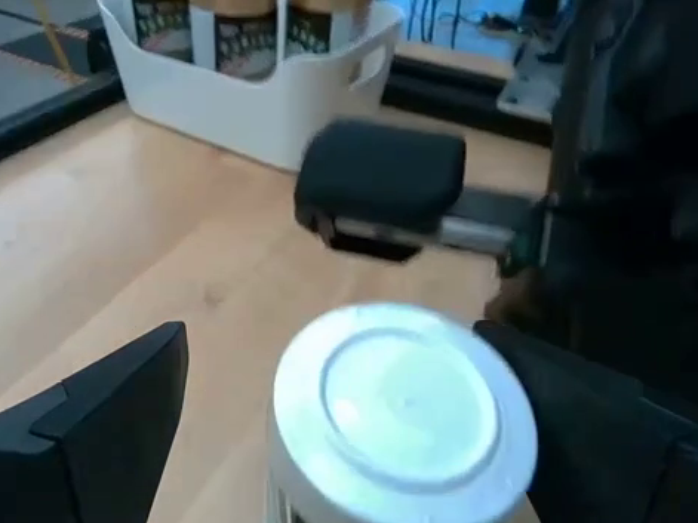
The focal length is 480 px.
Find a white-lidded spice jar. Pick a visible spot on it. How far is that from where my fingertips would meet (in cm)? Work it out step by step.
Where the fingertips would meet: at (325, 349), depth ~ 11.0 cm
White-lidded spice jar: at (236, 43), depth ~ 30.7 cm
Forward = object depth - fingertip depth = 30.7 - 11.0 = 19.7 cm
Right of the fingertips ~ -3.9 cm
Down from the fingertips ~ -16.1 cm
Total distance = sqrt(forward**2 + right**2 + down**2) = sqrt(19.7**2 + (-3.9)**2 + (-16.1)**2) = 25.7 cm
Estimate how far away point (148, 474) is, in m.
0.09
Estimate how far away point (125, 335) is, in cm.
22.3
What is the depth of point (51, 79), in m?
2.44
